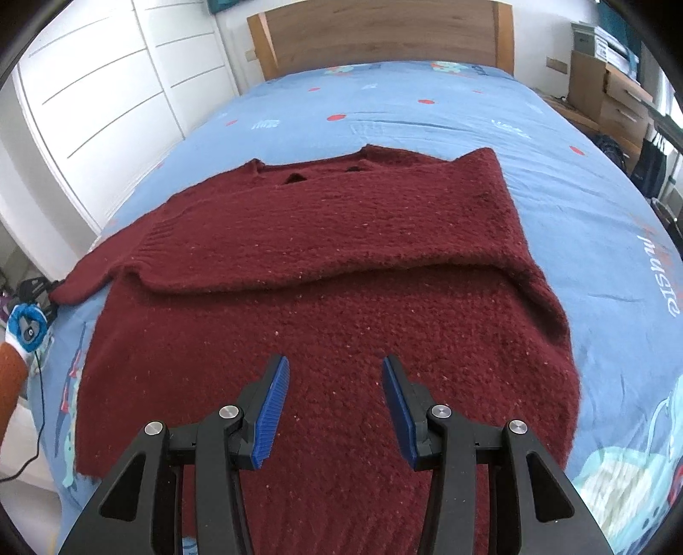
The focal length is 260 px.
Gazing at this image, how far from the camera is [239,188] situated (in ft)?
1.104

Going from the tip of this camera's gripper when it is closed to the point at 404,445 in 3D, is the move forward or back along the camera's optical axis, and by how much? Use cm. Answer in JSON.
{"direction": "back", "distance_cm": 5.6}

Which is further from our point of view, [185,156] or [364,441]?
[185,156]

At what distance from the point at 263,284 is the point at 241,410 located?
0.149 meters

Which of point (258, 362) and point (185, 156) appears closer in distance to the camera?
point (258, 362)

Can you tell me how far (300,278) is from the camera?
20.9 cm

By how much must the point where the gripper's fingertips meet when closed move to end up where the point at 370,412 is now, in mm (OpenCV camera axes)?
(18, 36, 18)

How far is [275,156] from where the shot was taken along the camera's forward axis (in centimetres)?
40.9

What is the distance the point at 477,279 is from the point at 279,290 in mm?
157

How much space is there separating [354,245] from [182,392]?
0.611 ft

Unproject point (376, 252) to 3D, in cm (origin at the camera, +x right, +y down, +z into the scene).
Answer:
(2.9, -3.0, 19.8)

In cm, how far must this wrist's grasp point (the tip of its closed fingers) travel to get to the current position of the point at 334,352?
4.5

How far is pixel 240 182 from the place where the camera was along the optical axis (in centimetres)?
34.1

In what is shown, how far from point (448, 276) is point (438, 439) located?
144 millimetres

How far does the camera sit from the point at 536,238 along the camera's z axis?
0.216 metres

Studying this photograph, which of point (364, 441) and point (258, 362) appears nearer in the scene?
point (364, 441)

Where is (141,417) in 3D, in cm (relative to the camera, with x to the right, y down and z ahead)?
(-17.4, 11.0, 16.5)

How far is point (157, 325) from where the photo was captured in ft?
0.718

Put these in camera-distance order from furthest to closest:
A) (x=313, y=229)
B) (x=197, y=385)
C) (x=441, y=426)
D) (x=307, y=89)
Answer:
(x=307, y=89)
(x=313, y=229)
(x=197, y=385)
(x=441, y=426)

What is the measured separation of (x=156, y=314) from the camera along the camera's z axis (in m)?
0.227

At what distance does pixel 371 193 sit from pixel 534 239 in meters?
0.178

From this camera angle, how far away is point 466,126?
0.397 m

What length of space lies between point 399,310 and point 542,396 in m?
0.119

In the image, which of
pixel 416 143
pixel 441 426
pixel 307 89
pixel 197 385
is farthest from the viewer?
pixel 307 89

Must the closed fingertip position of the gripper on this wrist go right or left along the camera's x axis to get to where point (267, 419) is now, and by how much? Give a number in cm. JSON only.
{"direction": "left", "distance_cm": 2.5}

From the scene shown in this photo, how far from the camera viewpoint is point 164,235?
28.3cm

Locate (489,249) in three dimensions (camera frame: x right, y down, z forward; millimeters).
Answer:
(115, -32, 175)
